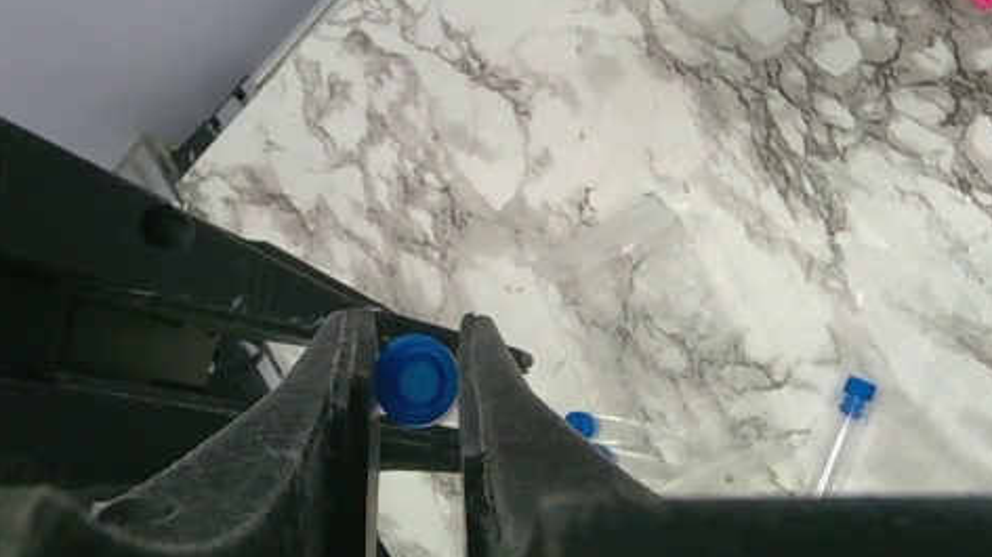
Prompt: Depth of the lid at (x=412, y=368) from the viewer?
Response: 132mm

